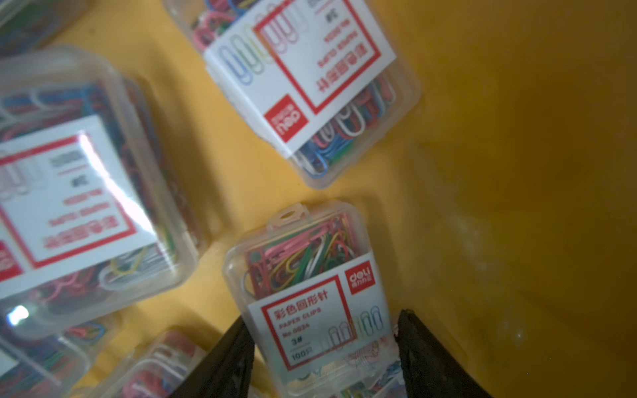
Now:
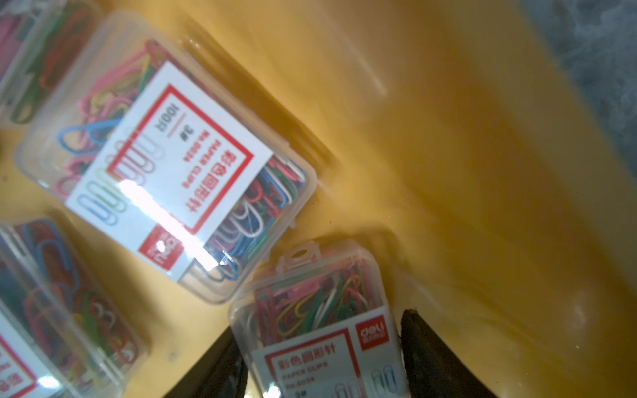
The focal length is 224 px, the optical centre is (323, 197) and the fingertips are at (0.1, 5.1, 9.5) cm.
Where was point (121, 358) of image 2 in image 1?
[195, 238]
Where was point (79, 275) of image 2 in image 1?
[159, 149]
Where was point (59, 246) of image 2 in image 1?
[145, 115]
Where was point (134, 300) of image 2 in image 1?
[205, 189]
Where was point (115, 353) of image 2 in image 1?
[190, 232]
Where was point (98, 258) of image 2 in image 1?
[176, 139]
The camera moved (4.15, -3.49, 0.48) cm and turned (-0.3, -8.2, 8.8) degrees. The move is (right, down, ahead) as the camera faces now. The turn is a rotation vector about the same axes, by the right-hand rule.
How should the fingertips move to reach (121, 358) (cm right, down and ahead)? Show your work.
Match in image 1: (195, 238)
Lens distortion: small
Without the rotation = (195, 238) rotated by (0.3, 8.2, -8.8) degrees = (242, 250)
Disparity in x = 242 - 121 = 121 px
Pixels from centre = 242 - 323 = -81 px
Depth = (focal length * move right - pixels from centre * move ahead) / disparity = (224 * 4.15 - (-81) * 0.48) / 121 = (929.6 - (-38.88)) / 121 = 968.48 / 121 = 8.0 cm
Right of the camera ≈ -7.2 cm
Down from the camera ≈ 5.4 cm
From the fingertips = (right, down, depth) - fingertips = (-7.2, 5.4, 8.0) - (0.1, 5.1, 9.5) = (-7.3, 0.3, -1.5) cm
Between the fingers? no
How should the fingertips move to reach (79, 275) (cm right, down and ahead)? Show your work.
Match in image 1: (159, 149)
Lens distortion: small
Without the rotation = (159, 149) rotated by (0.3, 8.2, -8.8) degrees = (199, 173)
Disparity in x = 199 - 79 = 120 px
Pixels from centre = 199 - 323 = -124 px
Depth = (focal length * move right - pixels from centre * move ahead) / disparity = (224 * 4.15 - (-124) * 0.48) / 120 = (929.6 - (-59.52)) / 120 = 989.12 / 120 = 8.2 cm
Right of the camera ≈ -8.9 cm
Down from the camera ≈ 2.7 cm
From the fingertips = (right, down, depth) - fingertips = (-8.9, 2.7, 8.2) - (0.1, 5.1, 9.5) = (-9.0, -2.4, -1.3) cm
Between the fingers? no
